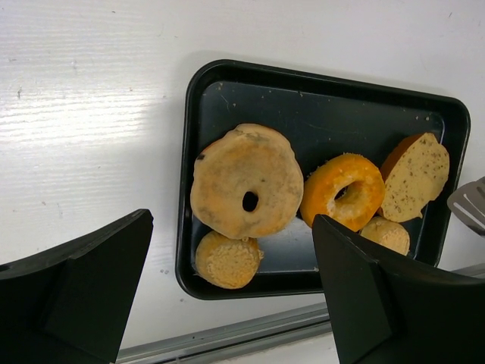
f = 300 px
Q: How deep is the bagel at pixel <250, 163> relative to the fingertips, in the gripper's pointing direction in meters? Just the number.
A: 0.101
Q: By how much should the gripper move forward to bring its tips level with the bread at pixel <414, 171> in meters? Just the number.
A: 0.153
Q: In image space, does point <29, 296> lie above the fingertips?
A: no
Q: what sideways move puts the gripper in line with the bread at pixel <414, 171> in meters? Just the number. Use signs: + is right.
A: 0.207
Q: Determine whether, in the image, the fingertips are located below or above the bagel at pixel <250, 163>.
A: below
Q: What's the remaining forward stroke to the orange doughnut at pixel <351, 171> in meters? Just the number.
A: 0.128
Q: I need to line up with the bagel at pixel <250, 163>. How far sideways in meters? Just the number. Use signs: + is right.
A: 0.012
